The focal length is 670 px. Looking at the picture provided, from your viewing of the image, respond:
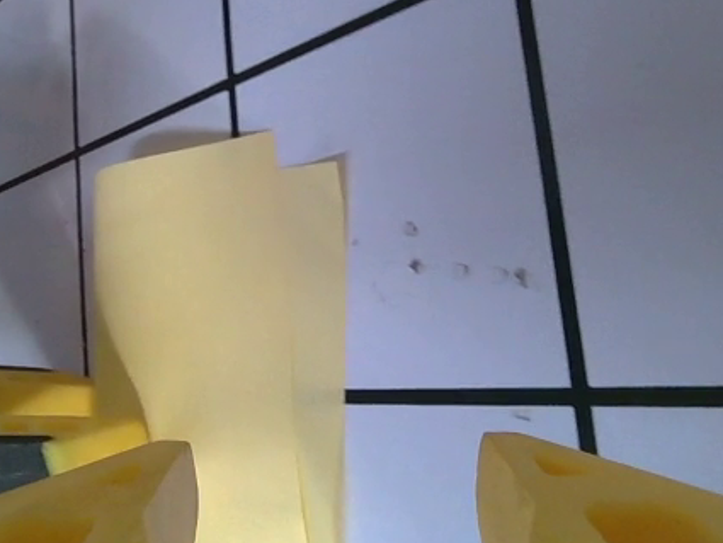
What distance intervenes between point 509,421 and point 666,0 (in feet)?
0.308

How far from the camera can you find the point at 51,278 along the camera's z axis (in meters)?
0.286

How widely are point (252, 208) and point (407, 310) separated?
0.064 metres

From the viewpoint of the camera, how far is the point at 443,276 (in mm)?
165

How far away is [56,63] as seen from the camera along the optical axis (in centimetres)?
28.6

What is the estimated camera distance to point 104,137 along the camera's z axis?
0.260 meters

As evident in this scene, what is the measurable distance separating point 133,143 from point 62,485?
193 millimetres

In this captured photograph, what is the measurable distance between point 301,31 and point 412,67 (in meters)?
0.043

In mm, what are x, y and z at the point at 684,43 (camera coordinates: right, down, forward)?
(63, -44, 131)

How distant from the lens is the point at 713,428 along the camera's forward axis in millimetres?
130

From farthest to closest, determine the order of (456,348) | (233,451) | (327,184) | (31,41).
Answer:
1. (31,41)
2. (233,451)
3. (327,184)
4. (456,348)

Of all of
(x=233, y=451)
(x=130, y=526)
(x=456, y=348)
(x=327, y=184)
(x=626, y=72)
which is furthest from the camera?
(x=233, y=451)

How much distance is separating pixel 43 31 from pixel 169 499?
0.281 m

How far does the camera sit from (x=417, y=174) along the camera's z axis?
169 millimetres

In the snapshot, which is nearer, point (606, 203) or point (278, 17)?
point (606, 203)

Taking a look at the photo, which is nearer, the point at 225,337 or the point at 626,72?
the point at 626,72

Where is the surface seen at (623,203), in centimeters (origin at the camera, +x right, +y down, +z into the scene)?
(5.3, -1.4, 13.9)

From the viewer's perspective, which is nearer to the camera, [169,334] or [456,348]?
[456,348]

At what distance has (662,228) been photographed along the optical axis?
13.5cm

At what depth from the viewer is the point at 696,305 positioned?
0.431 feet

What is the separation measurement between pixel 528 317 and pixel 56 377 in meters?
0.176

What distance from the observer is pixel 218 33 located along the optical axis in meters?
0.217

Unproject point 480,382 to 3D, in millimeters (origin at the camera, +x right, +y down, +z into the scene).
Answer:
(27, 25, 159)
